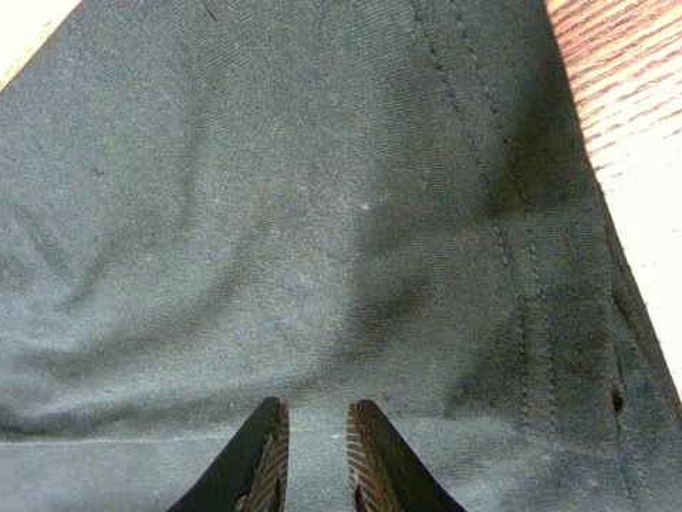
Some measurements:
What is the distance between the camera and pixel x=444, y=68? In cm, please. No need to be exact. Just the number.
10
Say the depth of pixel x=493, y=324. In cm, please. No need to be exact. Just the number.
13
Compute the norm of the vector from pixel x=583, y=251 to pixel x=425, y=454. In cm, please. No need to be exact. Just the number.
9
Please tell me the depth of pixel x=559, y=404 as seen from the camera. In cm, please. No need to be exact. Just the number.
14
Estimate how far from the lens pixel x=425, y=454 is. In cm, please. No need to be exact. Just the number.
16
